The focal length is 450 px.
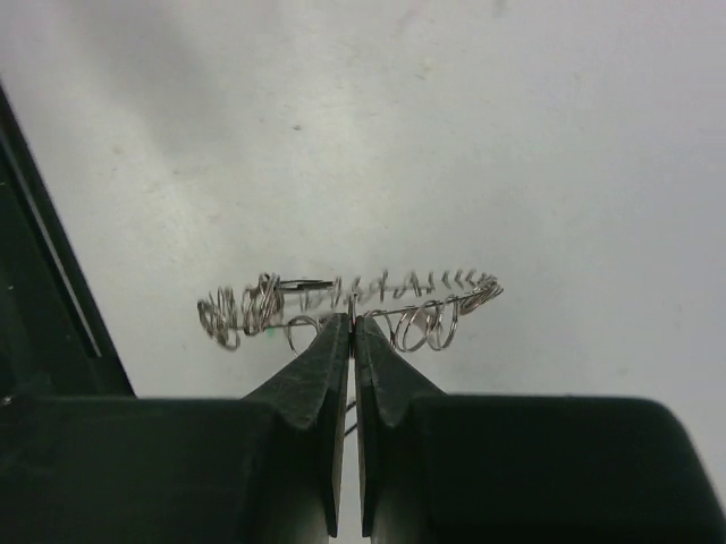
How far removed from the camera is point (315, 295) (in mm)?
415

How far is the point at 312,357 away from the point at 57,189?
38.5 cm

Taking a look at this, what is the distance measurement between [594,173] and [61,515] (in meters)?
0.489

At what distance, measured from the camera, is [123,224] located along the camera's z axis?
390 mm

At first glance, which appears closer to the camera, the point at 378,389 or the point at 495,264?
the point at 378,389

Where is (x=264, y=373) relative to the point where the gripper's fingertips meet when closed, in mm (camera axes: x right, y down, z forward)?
(-86, 77, 265)

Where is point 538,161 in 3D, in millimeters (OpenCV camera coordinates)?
(171, -105, 427)

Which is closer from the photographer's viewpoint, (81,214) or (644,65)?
(81,214)

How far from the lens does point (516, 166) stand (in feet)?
1.395

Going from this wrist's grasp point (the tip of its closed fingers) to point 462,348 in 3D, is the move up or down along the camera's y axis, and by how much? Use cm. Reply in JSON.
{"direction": "down", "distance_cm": 5.7}

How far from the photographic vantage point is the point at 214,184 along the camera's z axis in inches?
15.57

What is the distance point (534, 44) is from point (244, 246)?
1.084 feet

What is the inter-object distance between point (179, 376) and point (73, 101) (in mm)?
256

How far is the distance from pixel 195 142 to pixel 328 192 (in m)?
0.124

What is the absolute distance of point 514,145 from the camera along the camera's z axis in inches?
16.67

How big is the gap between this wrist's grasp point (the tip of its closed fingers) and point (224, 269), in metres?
0.281

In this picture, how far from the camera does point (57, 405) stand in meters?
0.034

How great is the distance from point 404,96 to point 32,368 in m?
0.413

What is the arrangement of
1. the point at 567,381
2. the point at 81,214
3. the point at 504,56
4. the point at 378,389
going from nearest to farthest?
the point at 378,389 < the point at 81,214 < the point at 504,56 < the point at 567,381

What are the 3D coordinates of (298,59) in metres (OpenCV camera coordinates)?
(-0.055, -0.188, 0.395)

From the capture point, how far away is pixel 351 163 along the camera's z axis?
0.408m

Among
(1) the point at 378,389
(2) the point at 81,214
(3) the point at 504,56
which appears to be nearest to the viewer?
(1) the point at 378,389

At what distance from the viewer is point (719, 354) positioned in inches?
18.35

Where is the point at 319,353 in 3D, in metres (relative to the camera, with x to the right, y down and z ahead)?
(-0.010, 0.020, 0.107)

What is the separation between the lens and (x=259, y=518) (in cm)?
4.1

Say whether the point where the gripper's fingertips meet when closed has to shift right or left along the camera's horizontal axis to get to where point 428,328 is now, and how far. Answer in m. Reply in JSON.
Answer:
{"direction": "right", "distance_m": 0.068}

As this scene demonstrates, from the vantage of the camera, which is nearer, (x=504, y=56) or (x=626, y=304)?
(x=504, y=56)
